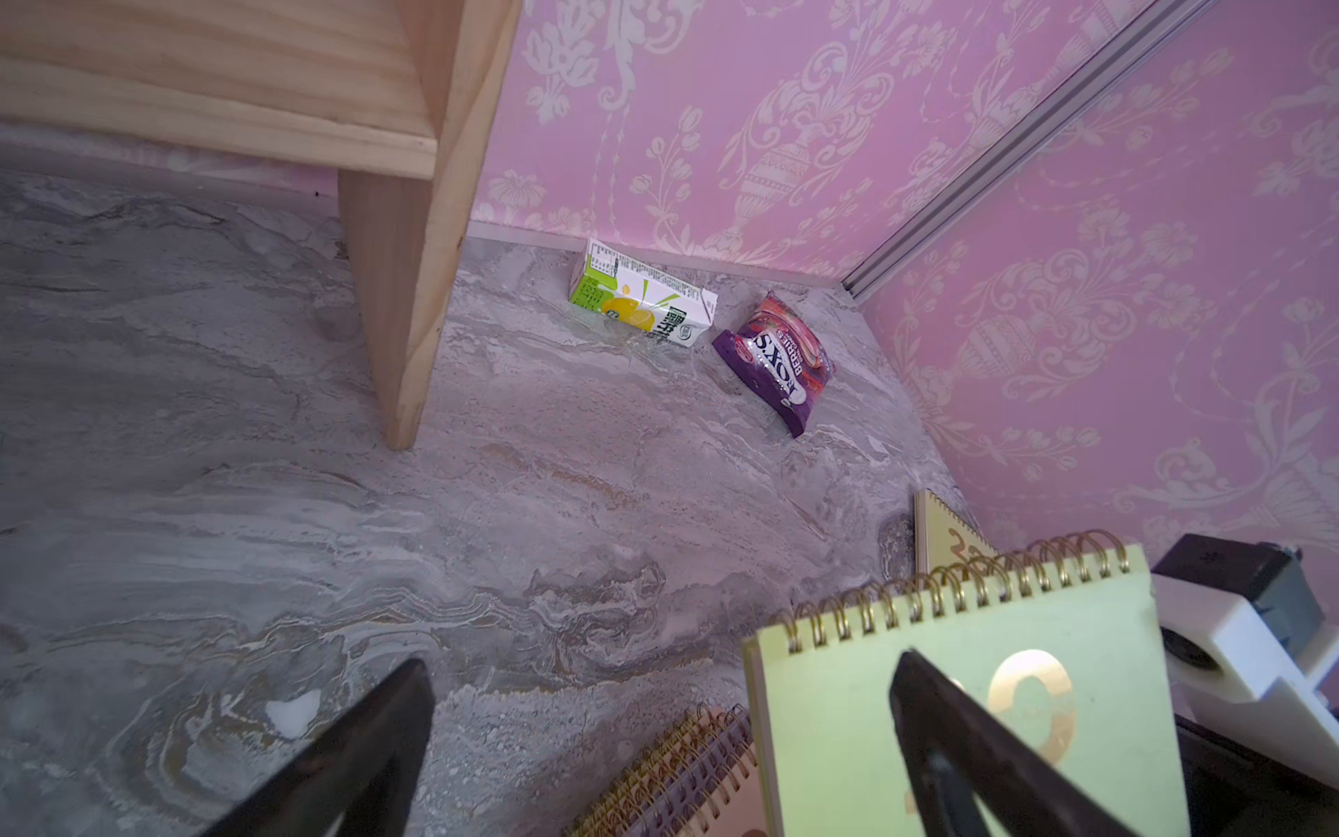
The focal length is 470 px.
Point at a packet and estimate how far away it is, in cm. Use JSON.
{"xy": [774, 353], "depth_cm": 50.4}
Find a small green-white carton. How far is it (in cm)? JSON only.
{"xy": [621, 286], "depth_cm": 42.3}
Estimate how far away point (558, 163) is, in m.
0.43
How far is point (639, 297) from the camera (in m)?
0.43
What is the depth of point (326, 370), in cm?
30.5
